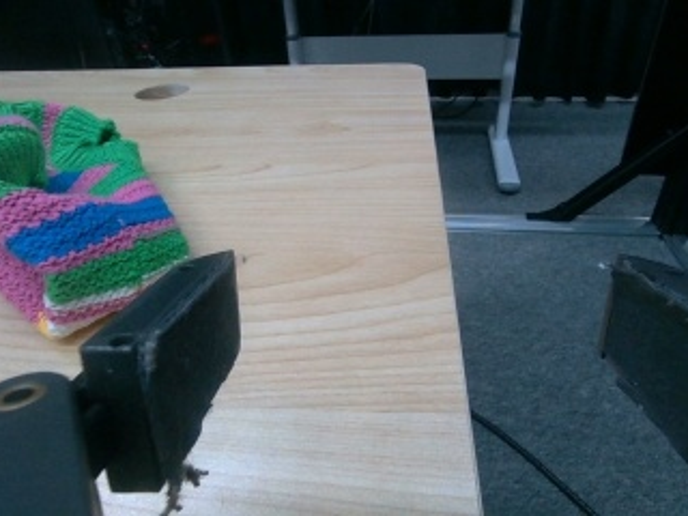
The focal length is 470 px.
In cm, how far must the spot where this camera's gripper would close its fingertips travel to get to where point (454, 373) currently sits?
6.7

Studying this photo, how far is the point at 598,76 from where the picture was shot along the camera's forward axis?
159.4cm

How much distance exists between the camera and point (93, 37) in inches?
55.17

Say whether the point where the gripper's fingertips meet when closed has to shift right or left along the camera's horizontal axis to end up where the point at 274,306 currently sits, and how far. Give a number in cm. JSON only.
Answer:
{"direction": "left", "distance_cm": 4.5}

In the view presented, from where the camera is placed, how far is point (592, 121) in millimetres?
1575

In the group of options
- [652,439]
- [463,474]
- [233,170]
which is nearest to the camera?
[463,474]

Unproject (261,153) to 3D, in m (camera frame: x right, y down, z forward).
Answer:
(-0.056, -0.071, 0.323)

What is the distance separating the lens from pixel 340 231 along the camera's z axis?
24.1 cm

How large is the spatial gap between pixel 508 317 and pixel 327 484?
776 millimetres

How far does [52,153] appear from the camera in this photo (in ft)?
0.87

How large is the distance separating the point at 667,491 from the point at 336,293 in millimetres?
631

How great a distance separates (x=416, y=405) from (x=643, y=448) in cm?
65.2

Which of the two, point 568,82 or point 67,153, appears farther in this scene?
point 568,82

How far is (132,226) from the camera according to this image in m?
0.19

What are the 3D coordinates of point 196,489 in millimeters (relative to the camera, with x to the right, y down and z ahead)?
(-42, 67, 137)

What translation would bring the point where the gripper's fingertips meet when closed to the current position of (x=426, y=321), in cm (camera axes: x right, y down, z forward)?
(1.7, 1.9, 7.3)

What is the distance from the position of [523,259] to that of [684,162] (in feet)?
1.12

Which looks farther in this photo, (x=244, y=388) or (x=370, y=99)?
(x=370, y=99)

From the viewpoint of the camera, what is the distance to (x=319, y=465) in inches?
5.50

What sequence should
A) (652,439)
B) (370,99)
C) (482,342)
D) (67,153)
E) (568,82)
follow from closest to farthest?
(67,153), (370,99), (652,439), (482,342), (568,82)

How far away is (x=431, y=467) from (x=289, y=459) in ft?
0.14

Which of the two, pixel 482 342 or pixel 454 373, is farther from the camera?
pixel 482 342

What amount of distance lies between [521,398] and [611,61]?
4.654 ft

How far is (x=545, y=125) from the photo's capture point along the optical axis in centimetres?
155.9

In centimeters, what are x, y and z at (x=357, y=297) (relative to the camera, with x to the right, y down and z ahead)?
(0.6, 1.7, 19.9)

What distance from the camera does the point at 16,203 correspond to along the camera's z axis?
6.53 inches

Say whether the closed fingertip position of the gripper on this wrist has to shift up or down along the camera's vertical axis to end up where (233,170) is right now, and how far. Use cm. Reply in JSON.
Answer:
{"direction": "up", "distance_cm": 6.2}
